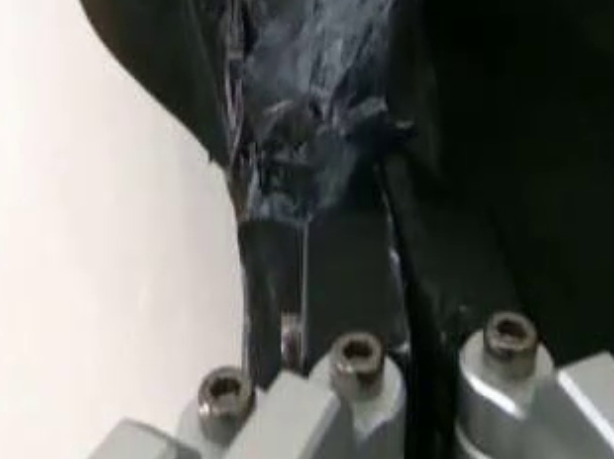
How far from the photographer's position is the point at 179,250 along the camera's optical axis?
19.1cm

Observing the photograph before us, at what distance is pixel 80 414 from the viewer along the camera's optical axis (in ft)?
0.730

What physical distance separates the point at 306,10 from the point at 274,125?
17mm

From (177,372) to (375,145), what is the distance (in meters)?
0.114

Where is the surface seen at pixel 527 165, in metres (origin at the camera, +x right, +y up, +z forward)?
(0.048, 0.011, 0.139)

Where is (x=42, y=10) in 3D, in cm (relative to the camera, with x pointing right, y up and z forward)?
(-7.6, 4.7, 18.3)

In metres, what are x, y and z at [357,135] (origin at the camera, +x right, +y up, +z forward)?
(0.009, 0.012, 0.113)

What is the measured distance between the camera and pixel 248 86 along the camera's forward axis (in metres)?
0.117

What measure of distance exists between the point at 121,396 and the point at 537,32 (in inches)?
6.12

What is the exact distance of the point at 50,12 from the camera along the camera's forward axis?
183 millimetres

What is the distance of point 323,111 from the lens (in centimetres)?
11.3

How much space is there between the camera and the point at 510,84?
0.133 m

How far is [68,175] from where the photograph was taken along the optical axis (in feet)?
0.644

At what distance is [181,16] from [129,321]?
0.317 ft

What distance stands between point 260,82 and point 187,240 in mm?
80

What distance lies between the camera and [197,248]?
189 mm

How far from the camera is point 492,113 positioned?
136 millimetres

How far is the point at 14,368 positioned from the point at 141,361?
0.173 ft
